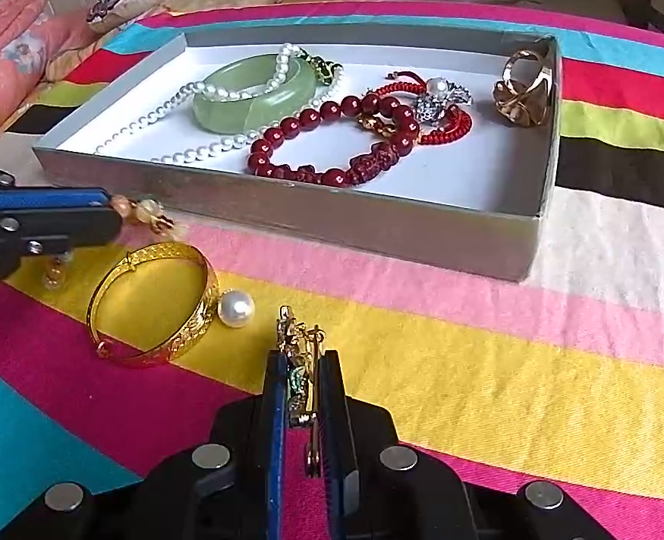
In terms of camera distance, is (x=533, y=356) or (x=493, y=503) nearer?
(x=493, y=503)

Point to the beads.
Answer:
(143, 210)

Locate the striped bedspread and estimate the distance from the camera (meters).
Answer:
(637, 343), 0.136 meters

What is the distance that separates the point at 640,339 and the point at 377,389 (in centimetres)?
9.5

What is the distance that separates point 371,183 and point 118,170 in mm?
127

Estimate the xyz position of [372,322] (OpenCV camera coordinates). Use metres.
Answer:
(0.014, 0.018, 0.164)

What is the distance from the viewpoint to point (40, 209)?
150 mm

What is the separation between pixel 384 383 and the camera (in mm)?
147

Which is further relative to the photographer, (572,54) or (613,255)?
(572,54)

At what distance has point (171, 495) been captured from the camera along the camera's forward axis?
0.207ft

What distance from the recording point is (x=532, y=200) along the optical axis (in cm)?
18.5

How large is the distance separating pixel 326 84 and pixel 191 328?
0.182 meters

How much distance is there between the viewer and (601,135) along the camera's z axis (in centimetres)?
21.4

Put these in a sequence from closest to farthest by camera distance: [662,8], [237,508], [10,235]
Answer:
[237,508]
[10,235]
[662,8]

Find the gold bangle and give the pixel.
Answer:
(155, 305)

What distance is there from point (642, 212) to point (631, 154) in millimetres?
45

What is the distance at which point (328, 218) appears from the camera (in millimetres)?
178

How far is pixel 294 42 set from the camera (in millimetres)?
312

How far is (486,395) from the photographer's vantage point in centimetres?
13.8

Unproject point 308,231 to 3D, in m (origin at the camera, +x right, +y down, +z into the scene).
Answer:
(-0.010, -0.016, 0.191)

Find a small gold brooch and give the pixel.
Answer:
(299, 351)
